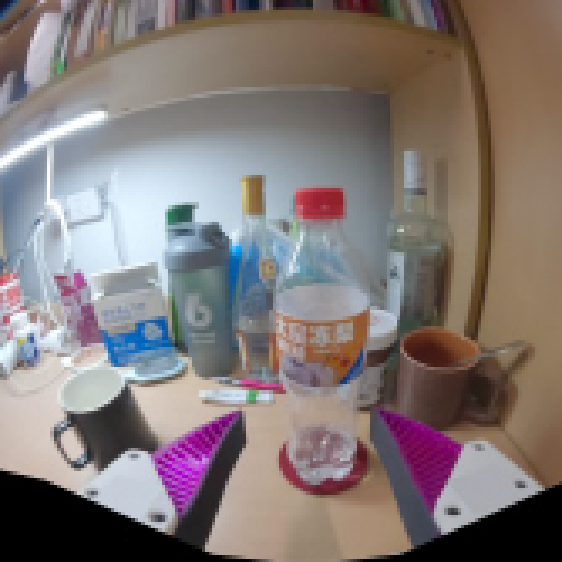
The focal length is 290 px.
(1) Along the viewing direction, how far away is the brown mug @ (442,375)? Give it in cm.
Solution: It's roughly 25.8 cm from the lens.
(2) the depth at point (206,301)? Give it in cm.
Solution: Around 38.7 cm.
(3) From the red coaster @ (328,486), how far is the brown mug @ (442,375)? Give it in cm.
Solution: Just about 16.1 cm.
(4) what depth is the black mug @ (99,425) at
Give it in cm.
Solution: 21.8 cm from the camera.
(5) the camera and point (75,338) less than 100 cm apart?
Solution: yes
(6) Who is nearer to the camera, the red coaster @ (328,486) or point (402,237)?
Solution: The red coaster @ (328,486), it seems.
